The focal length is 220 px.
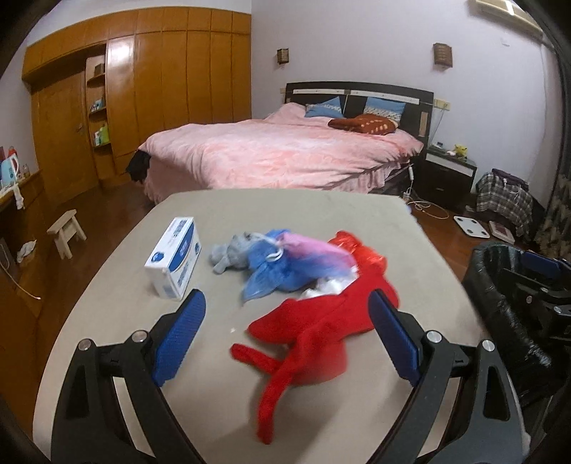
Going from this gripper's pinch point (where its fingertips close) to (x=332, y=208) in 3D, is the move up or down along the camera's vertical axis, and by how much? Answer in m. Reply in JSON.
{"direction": "up", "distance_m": 0.085}

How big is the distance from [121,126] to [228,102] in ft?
5.647

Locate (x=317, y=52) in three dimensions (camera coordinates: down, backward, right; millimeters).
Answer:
(-2319, -2071, 387)

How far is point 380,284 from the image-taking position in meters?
0.195

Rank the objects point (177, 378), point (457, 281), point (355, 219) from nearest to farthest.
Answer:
point (177, 378)
point (457, 281)
point (355, 219)

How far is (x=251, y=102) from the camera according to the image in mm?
3260

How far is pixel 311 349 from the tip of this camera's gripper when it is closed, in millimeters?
51

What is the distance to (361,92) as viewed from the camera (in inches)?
76.70

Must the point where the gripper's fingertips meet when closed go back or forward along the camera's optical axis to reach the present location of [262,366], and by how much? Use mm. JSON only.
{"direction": "forward", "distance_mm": 32}

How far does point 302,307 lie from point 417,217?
1602 mm

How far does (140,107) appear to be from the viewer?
6.624 feet

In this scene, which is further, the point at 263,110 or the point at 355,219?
the point at 263,110

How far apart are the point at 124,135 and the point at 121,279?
9.518ft

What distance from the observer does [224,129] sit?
4.714 ft

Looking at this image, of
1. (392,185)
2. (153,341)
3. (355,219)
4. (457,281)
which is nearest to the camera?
(153,341)

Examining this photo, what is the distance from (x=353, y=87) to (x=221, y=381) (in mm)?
2688

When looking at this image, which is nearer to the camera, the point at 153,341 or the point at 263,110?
the point at 153,341

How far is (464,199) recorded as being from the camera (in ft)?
4.627

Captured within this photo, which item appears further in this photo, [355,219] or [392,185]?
[392,185]

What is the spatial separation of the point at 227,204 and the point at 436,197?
73.91 inches

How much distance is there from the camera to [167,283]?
0.214 metres

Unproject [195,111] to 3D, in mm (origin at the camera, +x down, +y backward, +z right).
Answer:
(-1800, -2657, -1340)

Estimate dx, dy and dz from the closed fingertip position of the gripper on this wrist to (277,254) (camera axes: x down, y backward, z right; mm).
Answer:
(-15, -90, -9)

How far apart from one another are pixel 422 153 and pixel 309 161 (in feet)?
4.809

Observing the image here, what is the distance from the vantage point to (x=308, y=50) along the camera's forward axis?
83.97 inches

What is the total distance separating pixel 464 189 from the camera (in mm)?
1375

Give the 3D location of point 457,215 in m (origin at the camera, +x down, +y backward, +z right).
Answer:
(-0.160, -1.468, 1.469)
